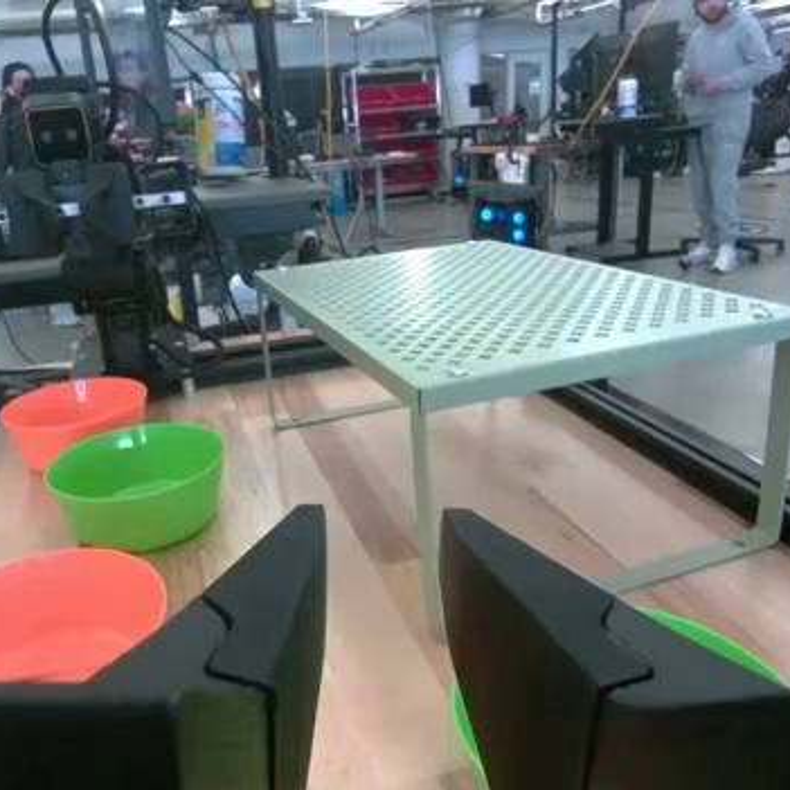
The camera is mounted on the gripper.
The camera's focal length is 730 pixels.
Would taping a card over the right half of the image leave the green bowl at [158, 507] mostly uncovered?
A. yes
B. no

A

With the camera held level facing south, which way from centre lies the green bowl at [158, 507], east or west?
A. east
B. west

A

